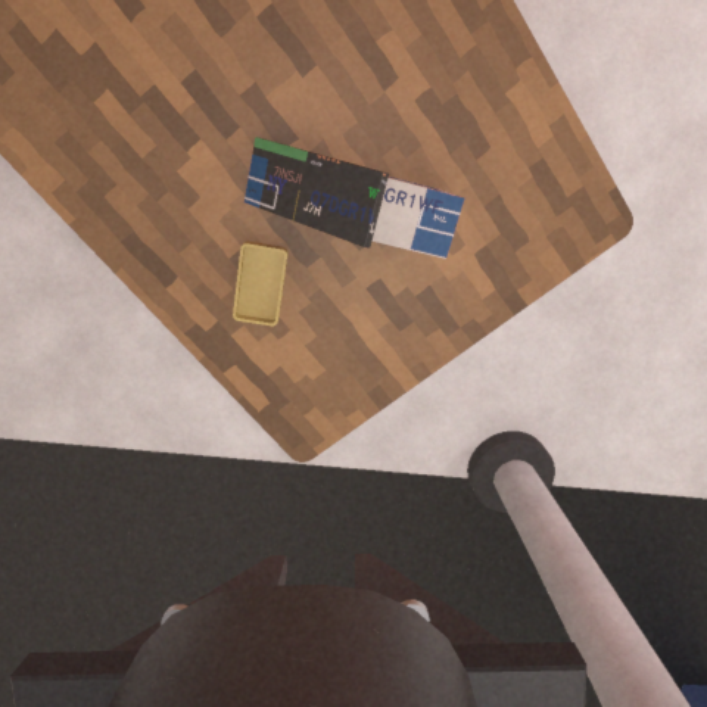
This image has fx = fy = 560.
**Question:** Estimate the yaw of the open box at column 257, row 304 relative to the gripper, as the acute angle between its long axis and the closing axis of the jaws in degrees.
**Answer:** 78°.

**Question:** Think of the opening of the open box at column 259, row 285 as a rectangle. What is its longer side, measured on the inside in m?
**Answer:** 0.07 m.

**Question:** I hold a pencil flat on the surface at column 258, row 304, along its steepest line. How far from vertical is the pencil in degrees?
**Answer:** 90°.

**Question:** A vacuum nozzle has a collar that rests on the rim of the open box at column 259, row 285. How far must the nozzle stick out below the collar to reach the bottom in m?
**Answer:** 0.01 m.

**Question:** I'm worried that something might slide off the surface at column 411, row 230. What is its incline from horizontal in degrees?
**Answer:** 0°.

